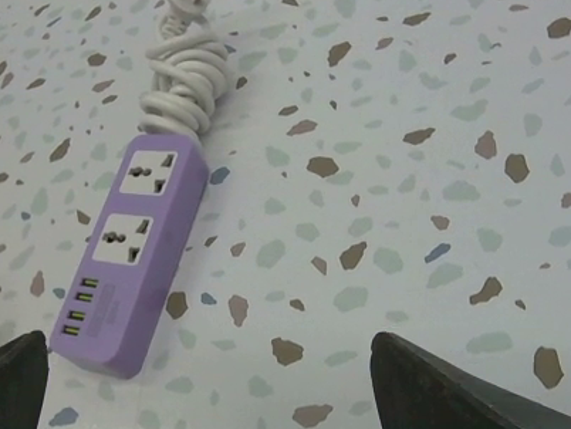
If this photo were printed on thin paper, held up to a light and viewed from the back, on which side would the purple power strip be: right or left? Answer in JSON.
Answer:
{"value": "right"}
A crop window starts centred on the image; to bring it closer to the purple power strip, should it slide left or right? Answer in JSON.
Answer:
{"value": "left"}
